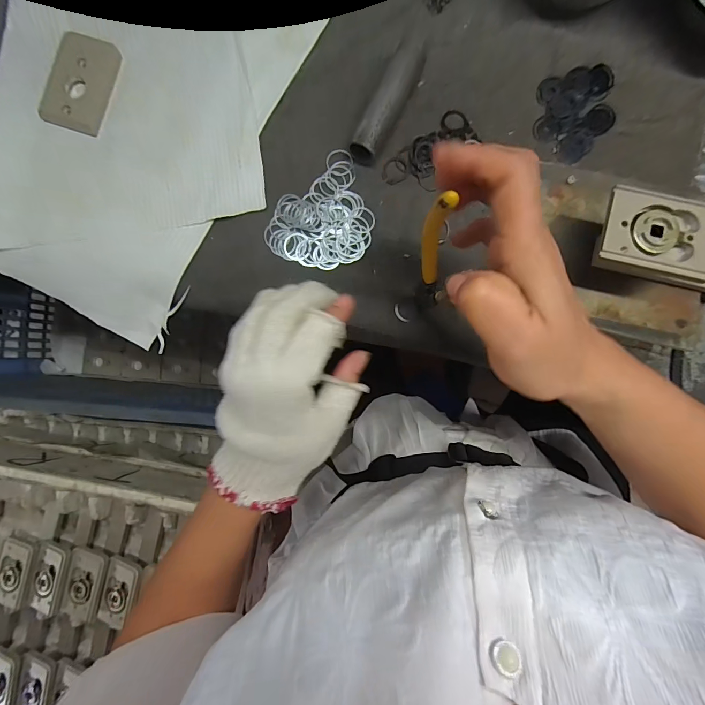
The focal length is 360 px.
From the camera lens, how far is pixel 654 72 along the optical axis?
31.6 centimetres

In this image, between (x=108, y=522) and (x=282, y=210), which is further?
(x=108, y=522)

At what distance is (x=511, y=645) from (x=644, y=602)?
0.202ft

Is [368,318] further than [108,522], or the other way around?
[108,522]

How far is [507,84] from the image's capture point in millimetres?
317

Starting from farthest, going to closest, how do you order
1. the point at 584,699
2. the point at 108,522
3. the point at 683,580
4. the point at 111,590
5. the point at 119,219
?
the point at 108,522 > the point at 111,590 > the point at 119,219 > the point at 683,580 > the point at 584,699

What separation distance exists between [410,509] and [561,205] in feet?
0.859

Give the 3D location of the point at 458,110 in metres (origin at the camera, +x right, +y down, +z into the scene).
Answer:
(0.090, -0.207, 0.317)

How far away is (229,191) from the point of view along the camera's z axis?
0.305 m

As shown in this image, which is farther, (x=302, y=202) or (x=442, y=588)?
(x=302, y=202)

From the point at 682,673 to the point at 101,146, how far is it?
48.8cm

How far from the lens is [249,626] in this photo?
0.188m

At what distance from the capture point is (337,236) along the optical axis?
30.9cm

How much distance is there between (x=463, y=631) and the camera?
6.20 inches

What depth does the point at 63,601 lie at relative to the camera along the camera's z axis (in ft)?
1.387

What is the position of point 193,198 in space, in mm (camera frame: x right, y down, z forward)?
(-136, -131, 305)

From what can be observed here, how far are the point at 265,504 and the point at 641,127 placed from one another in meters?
0.429

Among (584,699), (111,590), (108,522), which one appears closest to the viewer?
(584,699)

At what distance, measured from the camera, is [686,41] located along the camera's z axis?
1.027 feet

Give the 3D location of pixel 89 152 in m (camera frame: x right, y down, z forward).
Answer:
(-0.226, -0.171, 0.305)

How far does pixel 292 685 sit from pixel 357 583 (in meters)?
0.049

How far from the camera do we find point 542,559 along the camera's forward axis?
0.175 m

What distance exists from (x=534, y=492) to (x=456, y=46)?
14.27 inches
